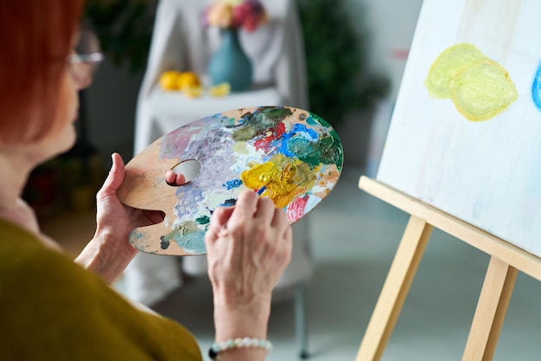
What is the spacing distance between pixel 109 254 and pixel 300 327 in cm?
133

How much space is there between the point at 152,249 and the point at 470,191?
0.58 meters

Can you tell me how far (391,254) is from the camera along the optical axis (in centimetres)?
298

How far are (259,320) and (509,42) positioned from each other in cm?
66

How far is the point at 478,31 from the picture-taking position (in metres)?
1.13

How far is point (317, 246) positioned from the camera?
309cm

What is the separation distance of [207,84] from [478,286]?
4.81ft

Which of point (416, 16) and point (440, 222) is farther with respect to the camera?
point (416, 16)

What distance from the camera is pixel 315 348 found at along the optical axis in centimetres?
228

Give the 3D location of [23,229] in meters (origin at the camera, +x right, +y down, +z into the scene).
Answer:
(-0.26, 0.05, 0.65)

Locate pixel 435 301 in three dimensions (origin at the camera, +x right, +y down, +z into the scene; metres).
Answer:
(0.69, 0.51, 2.58)

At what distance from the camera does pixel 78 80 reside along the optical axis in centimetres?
91

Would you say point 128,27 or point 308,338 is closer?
point 308,338

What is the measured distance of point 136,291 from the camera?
2230mm

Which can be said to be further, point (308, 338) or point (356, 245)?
point (356, 245)

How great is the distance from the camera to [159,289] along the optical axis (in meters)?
2.24

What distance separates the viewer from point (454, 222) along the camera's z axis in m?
1.13

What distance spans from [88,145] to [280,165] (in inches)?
106

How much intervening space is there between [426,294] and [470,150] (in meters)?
1.62

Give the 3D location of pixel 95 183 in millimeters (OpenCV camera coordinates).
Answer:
(-1034, 20, 3645)

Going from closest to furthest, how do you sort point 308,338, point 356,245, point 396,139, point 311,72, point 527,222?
1. point 527,222
2. point 396,139
3. point 308,338
4. point 356,245
5. point 311,72

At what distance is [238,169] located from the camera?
1034 mm

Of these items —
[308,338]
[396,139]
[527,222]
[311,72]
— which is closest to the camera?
[527,222]
